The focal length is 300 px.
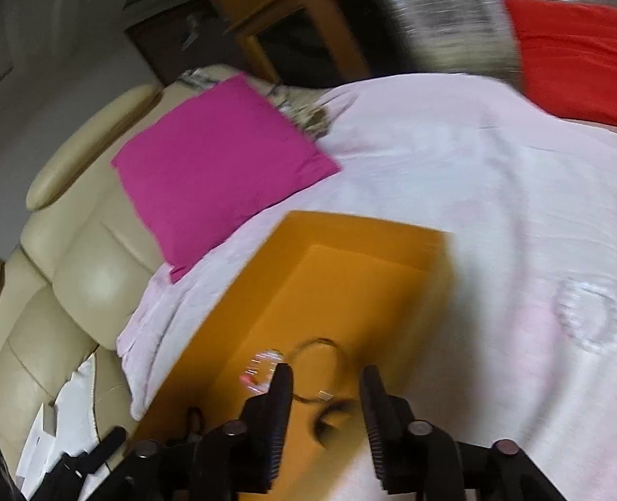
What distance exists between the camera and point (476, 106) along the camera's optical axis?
421 millimetres

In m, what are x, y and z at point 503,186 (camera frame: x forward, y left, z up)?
(0.306, -0.240, 0.089)

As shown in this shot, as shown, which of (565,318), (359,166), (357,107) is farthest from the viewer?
(357,107)

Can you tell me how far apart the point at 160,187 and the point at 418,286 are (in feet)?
1.649

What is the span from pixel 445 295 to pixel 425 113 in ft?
1.365

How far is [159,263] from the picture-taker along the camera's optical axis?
60.3 centimetres

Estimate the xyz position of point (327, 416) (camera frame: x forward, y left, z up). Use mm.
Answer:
(214, -15, -135)

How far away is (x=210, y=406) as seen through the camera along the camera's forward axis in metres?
0.287

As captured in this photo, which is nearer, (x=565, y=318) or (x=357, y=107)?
(x=565, y=318)

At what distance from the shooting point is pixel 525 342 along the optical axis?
17.7cm

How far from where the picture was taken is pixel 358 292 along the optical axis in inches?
11.50

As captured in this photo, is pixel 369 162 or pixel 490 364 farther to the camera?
pixel 369 162

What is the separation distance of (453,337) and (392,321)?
2.21 inches

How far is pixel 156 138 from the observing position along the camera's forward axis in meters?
0.551

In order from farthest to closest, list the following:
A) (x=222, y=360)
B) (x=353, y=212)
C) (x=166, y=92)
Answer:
1. (x=166, y=92)
2. (x=353, y=212)
3. (x=222, y=360)

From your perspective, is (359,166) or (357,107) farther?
(357,107)

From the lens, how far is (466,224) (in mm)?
295

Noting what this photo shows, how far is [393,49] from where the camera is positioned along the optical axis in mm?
826

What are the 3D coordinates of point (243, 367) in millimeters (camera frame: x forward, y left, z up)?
(303, 73, -127)

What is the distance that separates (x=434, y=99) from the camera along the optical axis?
0.486 meters

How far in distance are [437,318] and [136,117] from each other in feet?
3.047

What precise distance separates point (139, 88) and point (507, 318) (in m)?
1.038

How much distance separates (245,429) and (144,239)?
63.6 cm
